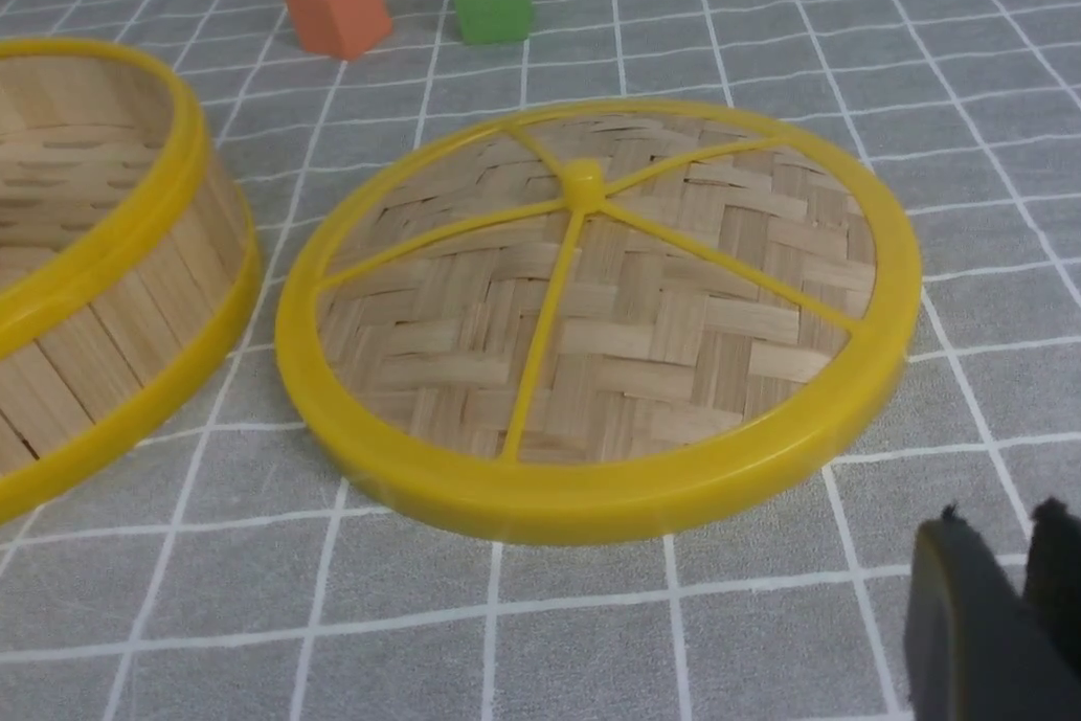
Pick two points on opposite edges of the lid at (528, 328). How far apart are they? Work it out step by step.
Physical size ≈ 21.2 cm
Edges: (276, 355), (919, 288)
Apparent size = √((919 − 276)² + (355 − 288)²) = 646 px
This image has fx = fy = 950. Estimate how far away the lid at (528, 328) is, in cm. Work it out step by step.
Depth = focal length × physical size ÷ apparent size = 950 × 21.2 ÷ 646 = 31.2 cm
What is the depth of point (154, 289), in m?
0.31
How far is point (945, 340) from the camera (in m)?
0.32
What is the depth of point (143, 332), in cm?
30.8
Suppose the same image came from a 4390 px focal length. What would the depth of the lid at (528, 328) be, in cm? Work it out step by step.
Depth = focal length × physical size ÷ apparent size = 4390 × 21.2 ÷ 646 = 144.1 cm
